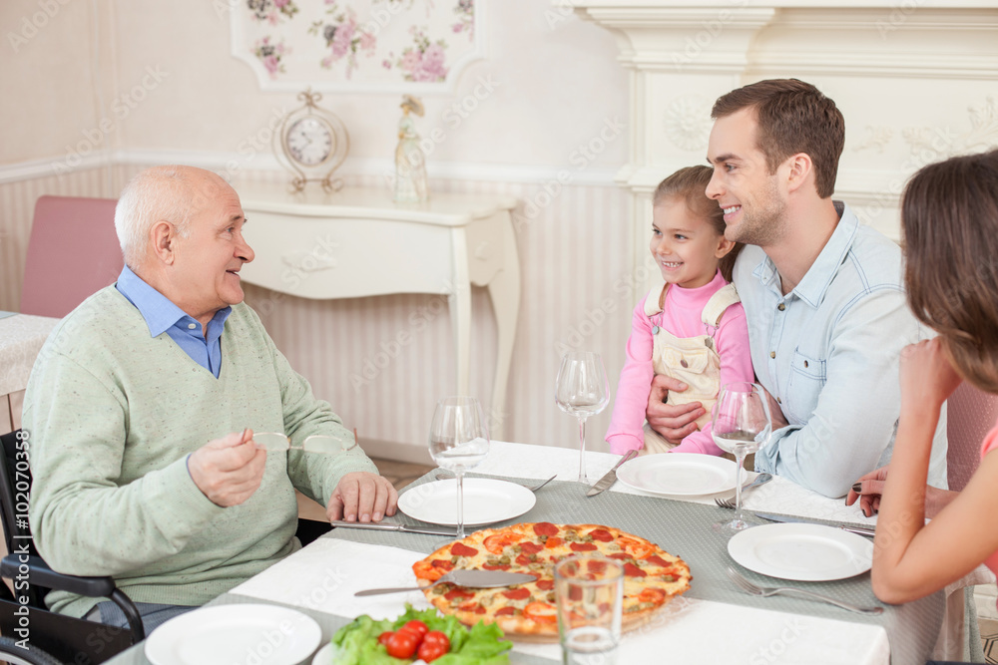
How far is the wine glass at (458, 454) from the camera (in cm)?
128.9
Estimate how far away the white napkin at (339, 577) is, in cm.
126.0
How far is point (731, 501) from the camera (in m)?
1.536
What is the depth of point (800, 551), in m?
1.297
